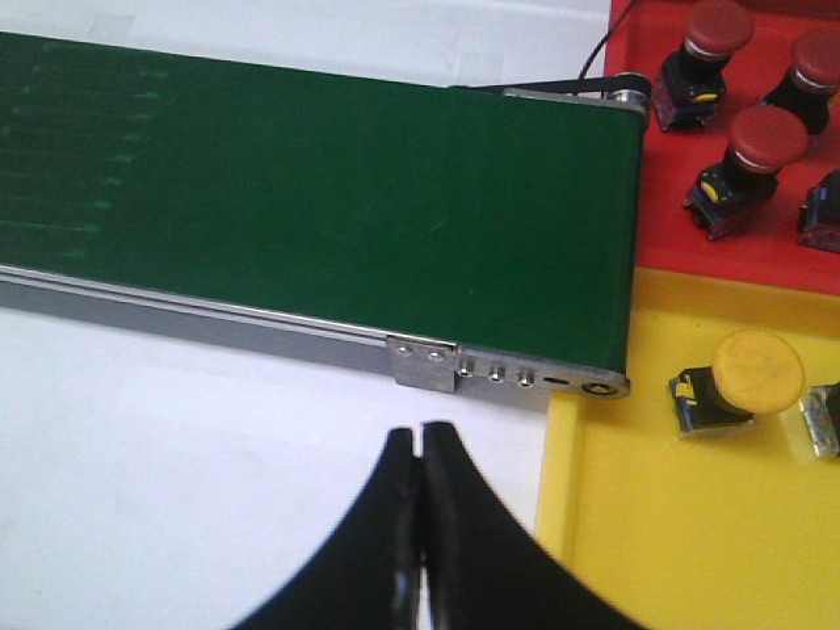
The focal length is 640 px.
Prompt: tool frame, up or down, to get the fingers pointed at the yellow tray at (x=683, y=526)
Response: down

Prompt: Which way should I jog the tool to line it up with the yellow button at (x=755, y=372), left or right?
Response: right

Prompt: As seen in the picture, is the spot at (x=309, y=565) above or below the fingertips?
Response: below

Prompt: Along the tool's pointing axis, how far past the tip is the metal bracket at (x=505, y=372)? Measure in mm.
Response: ~176 mm

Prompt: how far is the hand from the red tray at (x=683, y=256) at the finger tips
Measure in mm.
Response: ~284 mm

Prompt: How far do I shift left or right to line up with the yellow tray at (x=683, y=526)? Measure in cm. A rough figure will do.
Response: right by 13 cm

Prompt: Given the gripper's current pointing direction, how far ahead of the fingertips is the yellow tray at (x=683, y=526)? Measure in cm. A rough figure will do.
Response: ~17 cm

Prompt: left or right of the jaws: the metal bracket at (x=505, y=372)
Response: right

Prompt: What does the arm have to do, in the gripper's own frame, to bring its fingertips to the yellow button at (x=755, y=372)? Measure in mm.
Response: right by 143 mm; down by 57 mm; forward by 156 mm

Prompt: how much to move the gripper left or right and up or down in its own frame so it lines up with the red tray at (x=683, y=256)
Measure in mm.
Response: right by 142 mm; down by 32 mm

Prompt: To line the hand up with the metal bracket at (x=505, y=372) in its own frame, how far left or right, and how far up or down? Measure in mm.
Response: right by 38 mm; down by 68 mm

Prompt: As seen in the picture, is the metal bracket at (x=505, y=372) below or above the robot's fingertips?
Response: above

